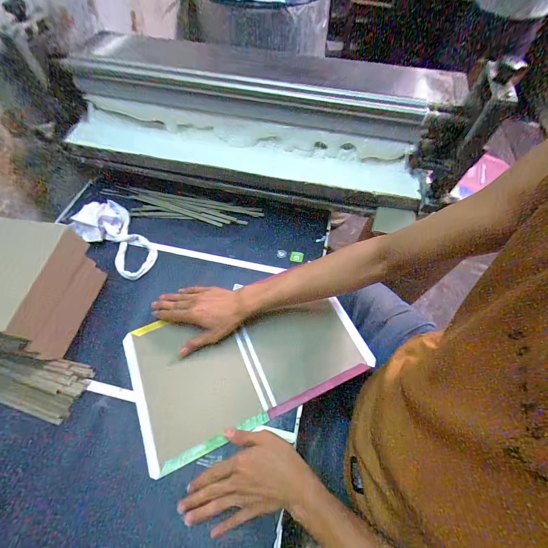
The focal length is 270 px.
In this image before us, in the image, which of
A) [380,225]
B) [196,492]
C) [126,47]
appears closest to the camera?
[196,492]

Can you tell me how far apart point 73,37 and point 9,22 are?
104 mm

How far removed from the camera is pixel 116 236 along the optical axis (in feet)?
1.945

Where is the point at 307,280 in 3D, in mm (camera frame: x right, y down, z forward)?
(56, 11, 449)

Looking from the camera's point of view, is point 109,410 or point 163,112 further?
point 163,112

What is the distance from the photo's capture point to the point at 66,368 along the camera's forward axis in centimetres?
45.9

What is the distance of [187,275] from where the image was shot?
22.29 inches

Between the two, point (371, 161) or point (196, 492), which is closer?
point (196, 492)

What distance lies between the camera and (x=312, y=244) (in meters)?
0.628

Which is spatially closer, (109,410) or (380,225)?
(109,410)

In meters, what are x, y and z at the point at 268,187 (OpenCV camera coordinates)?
(-0.012, -0.187, 0.582)

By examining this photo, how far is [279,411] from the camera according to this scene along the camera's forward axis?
433 mm

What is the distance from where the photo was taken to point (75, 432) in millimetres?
428

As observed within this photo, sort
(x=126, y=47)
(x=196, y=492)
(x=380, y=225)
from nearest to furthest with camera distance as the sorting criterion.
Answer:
1. (x=196, y=492)
2. (x=380, y=225)
3. (x=126, y=47)

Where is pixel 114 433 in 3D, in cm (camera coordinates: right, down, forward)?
(-25.3, 25.3, 42.9)

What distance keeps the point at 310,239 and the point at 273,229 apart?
0.301 ft

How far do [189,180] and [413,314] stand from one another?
0.577 meters

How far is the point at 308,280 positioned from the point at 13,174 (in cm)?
71.6

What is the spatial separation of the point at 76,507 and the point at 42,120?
75.4cm

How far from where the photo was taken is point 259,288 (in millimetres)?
463

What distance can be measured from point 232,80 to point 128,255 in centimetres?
41.9

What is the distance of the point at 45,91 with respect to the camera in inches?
23.67

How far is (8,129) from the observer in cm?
60.1
